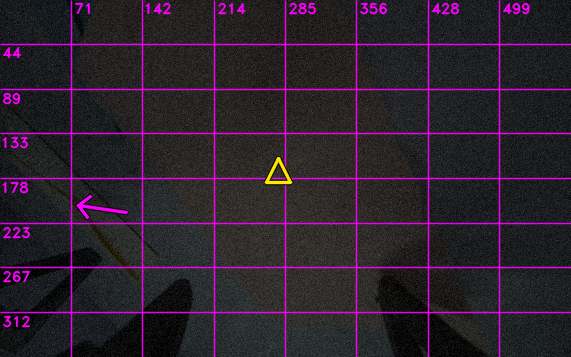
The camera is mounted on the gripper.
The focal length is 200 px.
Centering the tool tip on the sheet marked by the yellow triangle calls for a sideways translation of 0.1 in to the left.
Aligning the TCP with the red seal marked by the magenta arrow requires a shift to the left.
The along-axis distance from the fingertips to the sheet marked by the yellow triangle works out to 1.2 in.
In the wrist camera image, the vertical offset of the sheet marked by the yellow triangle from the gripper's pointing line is 1.7 in up.
